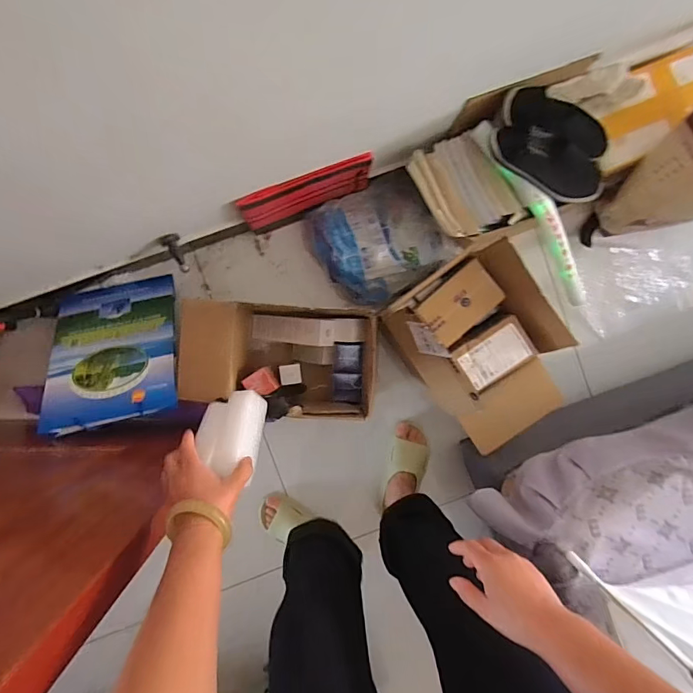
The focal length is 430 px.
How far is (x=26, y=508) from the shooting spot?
1.889 feet

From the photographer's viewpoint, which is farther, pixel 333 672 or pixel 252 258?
pixel 252 258

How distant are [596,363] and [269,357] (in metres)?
0.83

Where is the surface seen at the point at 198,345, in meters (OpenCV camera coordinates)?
(-0.293, -0.003, 0.861)

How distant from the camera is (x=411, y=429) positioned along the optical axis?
1.04 m

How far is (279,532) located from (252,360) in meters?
0.42

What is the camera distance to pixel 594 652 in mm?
354

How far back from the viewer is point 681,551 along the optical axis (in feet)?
2.15

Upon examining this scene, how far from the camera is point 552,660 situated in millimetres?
372

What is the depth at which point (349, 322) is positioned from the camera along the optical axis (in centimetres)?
90.6

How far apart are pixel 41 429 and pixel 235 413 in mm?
536

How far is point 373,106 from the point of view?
1050mm

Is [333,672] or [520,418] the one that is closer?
[333,672]

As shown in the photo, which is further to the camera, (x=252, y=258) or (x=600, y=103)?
(x=252, y=258)

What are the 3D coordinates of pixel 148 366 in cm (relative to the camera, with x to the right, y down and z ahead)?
(-40.7, 4.1, 89.5)

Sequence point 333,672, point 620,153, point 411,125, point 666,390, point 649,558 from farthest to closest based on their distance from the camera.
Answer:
point 411,125
point 620,153
point 666,390
point 649,558
point 333,672

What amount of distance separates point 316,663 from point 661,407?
74.0 centimetres

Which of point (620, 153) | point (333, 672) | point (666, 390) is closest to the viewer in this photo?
point (333, 672)

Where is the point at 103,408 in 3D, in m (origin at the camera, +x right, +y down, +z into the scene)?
(-0.473, 0.121, 0.847)

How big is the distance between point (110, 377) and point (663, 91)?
4.216ft

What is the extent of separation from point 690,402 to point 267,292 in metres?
0.89

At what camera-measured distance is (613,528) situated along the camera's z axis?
25.41 inches

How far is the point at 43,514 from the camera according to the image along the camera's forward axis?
0.55m
